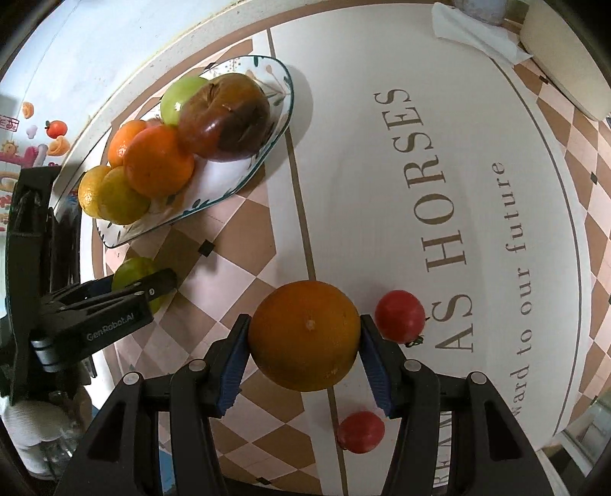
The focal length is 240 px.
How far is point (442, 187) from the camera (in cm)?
13.0
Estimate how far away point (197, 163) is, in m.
0.180
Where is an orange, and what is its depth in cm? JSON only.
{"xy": [304, 331], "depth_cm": 9.2}
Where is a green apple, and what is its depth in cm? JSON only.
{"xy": [181, 90], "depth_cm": 13.5}
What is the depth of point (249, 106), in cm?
11.5
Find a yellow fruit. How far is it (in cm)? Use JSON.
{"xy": [122, 205], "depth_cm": 15.7}
